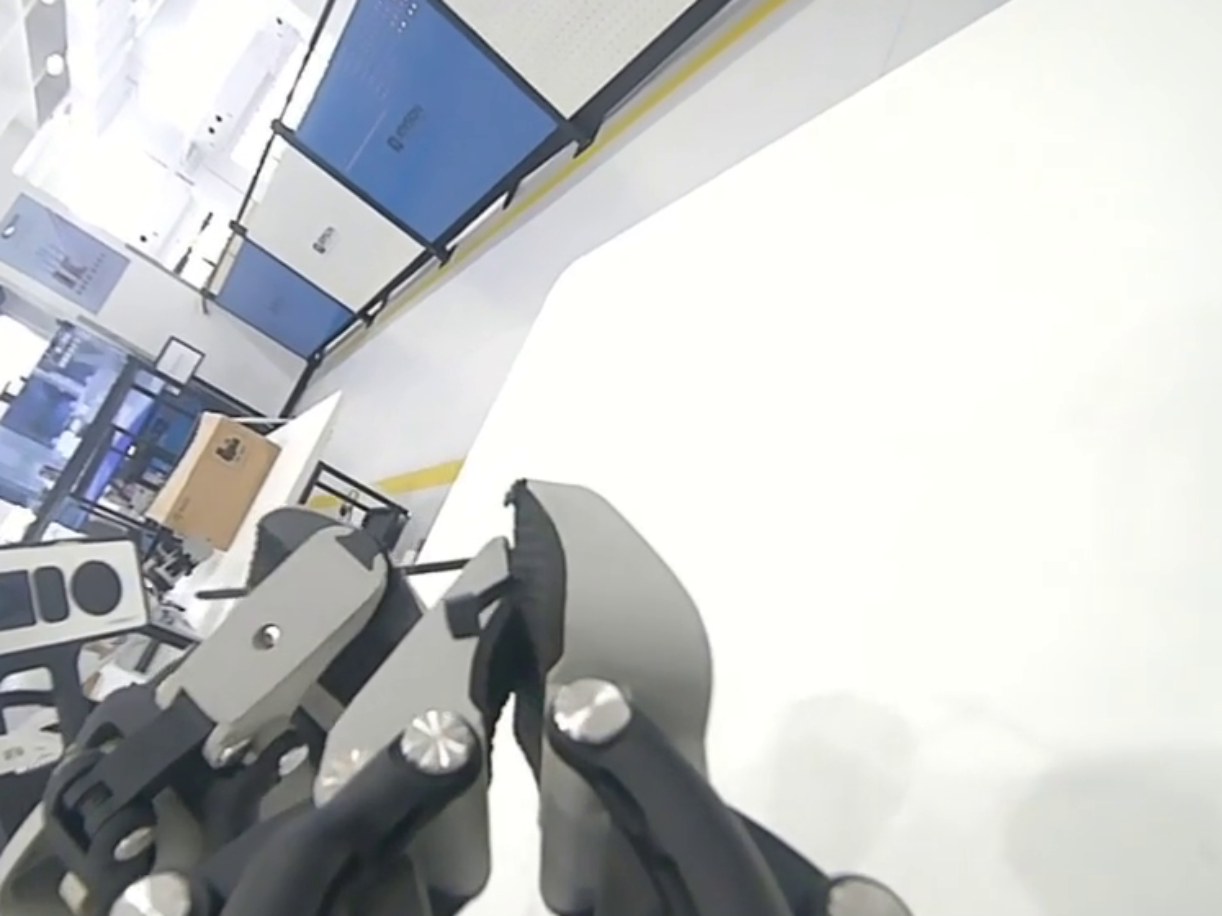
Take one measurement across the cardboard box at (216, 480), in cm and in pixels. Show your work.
Physical size ~ 29.3 cm
Endpoints: (184, 537), (247, 426)
Size in pixels = sqrt((247 - 184)**2 + (537 - 426)**2) = 128 px
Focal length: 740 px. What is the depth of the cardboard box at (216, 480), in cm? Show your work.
Depth = focal length * physical size / size in pixels = 740 * 29.3 / 128 = 169.4 cm
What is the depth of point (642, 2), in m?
2.372
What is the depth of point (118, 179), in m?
5.009
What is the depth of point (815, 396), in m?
0.340
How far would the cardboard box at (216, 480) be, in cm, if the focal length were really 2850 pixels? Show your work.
Depth = focal length * physical size / size in pixels = 2850 * 29.3 / 128 = 652.4 cm
